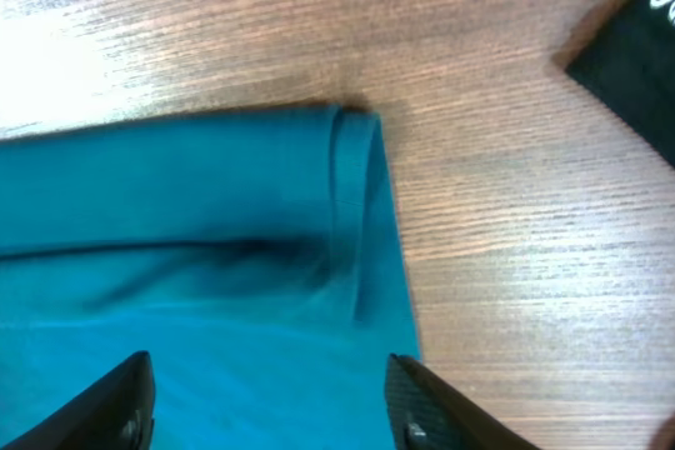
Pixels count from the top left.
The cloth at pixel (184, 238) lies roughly 13.2 cm from the fingertips.
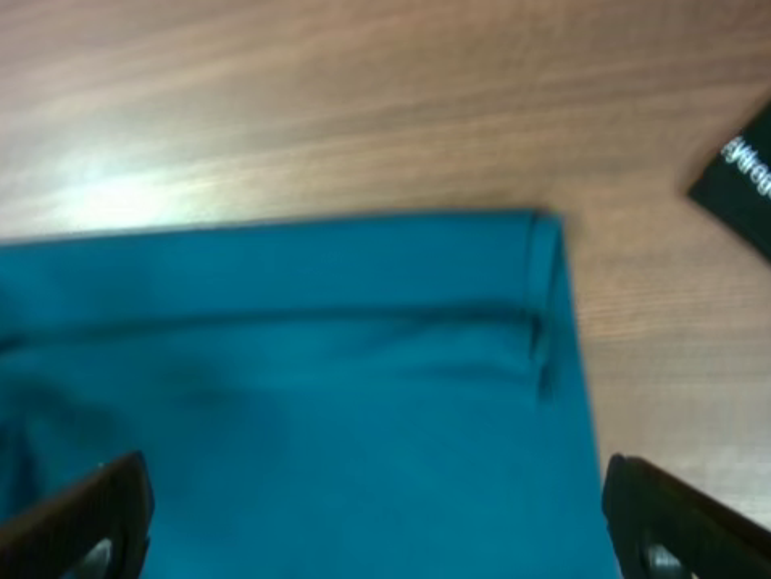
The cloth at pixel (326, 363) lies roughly 26.1 cm from the fingertips.
